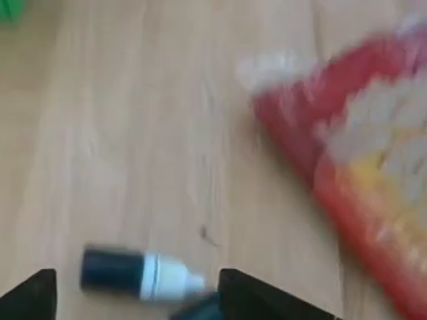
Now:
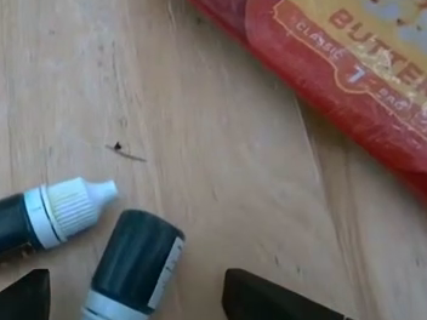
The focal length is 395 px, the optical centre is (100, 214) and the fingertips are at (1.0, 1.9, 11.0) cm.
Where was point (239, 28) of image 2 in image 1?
[309, 174]
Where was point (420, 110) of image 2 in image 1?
[419, 268]
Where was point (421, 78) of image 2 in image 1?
[423, 245]
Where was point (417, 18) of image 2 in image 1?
out of view
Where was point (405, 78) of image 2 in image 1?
[414, 243]
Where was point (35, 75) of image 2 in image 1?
[151, 159]
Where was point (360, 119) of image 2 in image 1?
[381, 262]
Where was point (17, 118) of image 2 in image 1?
[133, 187]
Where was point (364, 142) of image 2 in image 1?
[379, 277]
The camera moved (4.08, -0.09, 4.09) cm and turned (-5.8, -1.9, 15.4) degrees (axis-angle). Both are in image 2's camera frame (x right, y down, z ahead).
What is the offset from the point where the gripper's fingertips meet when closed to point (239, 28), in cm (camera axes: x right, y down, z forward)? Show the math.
In image 1: (309, 174)
Lens distortion: small
With the camera's turn undone = (309, 174) rotated by (5.8, 1.9, -15.4) degrees = (307, 74)
Parallax in x = 307 - 239 = 68 px
Pixels from centre = 307 - 100 = 207 px
Depth = (focal length × move right - pixels from centre × move ahead) / parallax = (395 × 4.08 - 207 × 4.09) / 68 = (1611.6 - 846.63) / 68 = 764.97 / 68 = 11.2 cm
Right of the camera = (x - centre x) × depth / focal length = (239 - 100) × 11.2 / 395 = 3.9 cm
Down from the camera = (y - centre y) × depth / focal length = (28 - 214) × 11.2 / 395 = -5.3 cm
Offset = (right, down, depth) - fingertips = (3.9, -5.3, 11.2) - (1.0, 1.9, 11.0) = (2.9, -7.2, 0.2) cm
Between the fingers? no
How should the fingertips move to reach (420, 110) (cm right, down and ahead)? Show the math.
In image 1: (419, 268)
Lens distortion: small
With the camera's turn undone = (419, 268) rotated by (5.8, 1.9, -15.4) degrees = (440, 138)
Parallax in y = 138 - 110 = 28 px
Pixels from centre = 138 - 214 = -76 px
Depth = (focal length × move down - pixels from centre × move ahead) / parallax = (395 × (-0.09) - (-76) × 4.09) / 28 = (-35.55 - (-310.84)) / 28 = 275.29 / 28 = 9.8 cm
Right of the camera = (x - centre x) × depth / focal length = (420 - 100) × 9.8 / 395 = 7.9 cm
Down from the camera = (y - centre y) × depth / focal length = (110 - 214) × 9.8 / 395 = -2.6 cm
Offset = (right, down, depth) - fingertips = (7.9, -2.6, 9.8) - (1.0, 1.9, 11.0) = (6.9, -4.5, -1.2) cm
Between the fingers? no
